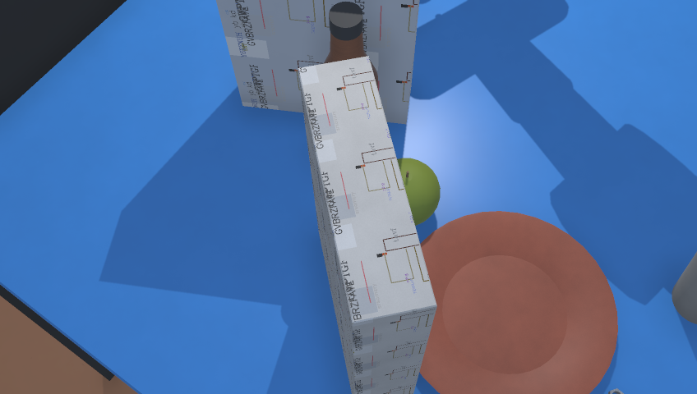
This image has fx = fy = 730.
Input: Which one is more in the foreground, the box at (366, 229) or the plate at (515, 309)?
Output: The box.
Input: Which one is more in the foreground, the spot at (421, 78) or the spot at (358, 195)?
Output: The spot at (358, 195).
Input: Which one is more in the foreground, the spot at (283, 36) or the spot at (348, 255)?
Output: The spot at (348, 255).
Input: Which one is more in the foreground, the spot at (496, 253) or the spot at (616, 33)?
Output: The spot at (496, 253).
